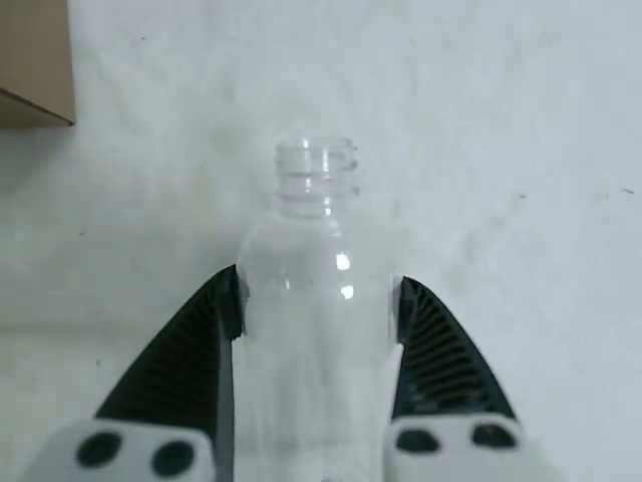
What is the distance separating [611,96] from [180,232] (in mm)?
167

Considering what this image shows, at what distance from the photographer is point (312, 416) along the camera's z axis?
15.0 cm

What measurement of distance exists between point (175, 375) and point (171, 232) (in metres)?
0.073

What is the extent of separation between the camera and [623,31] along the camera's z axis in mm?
171

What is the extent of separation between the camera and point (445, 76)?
0.165m

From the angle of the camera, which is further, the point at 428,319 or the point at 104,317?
the point at 104,317

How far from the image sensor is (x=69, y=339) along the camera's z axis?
0.155 meters

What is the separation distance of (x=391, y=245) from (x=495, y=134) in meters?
0.056

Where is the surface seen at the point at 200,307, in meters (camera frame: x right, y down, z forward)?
(-0.034, 0.017, 0.118)

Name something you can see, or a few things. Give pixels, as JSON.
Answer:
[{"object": "uncapped bottle", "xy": [314, 231]}]

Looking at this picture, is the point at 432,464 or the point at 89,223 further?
the point at 89,223

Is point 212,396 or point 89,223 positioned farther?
point 89,223

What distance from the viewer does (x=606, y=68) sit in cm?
17.1

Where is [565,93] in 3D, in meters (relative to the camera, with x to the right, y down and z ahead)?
(0.087, -0.055, 0.169)

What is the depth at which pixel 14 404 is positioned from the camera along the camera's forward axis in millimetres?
154

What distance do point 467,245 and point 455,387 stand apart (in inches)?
3.28

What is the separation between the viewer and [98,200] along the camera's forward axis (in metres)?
0.155

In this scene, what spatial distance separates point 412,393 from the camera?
0.301 feet
